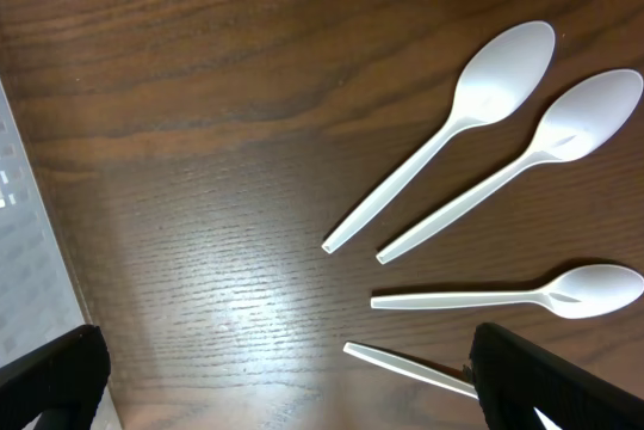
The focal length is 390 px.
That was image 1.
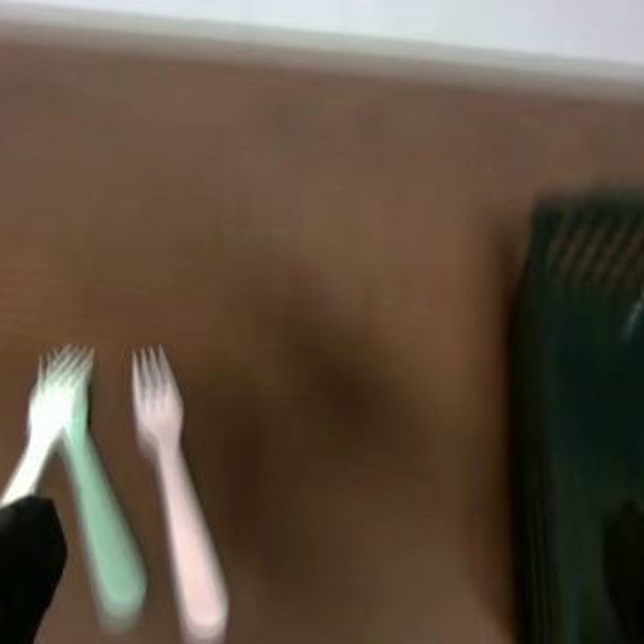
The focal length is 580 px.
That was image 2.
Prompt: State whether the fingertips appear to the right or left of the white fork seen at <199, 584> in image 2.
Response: right

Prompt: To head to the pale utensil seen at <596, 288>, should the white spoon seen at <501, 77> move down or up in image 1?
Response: down

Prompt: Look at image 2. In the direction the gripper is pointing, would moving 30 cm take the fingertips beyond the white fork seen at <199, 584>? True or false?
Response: true

